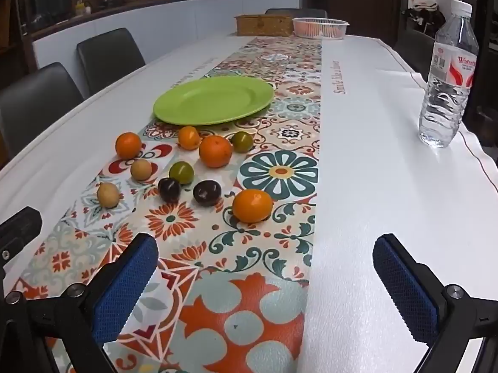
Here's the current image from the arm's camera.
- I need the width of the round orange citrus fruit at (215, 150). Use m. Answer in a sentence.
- A gripper closing on the round orange citrus fruit at (215, 150) needs an opening of about 0.039 meters.
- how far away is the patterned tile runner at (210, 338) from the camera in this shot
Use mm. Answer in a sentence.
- The depth of the patterned tile runner at (210, 338) is 149 millimeters.
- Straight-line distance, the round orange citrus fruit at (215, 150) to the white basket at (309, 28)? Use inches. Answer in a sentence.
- distance from the round orange citrus fruit at (215, 150) to the white basket at (309, 28) is roughly 37.0 inches
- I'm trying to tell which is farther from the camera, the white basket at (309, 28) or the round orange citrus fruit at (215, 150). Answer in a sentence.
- Of the white basket at (309, 28) and the round orange citrus fruit at (215, 150), the camera is farther from the white basket.
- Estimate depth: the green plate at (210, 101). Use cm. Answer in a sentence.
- From where the picture was taken, the green plate at (210, 101) is about 46.7 centimeters away.
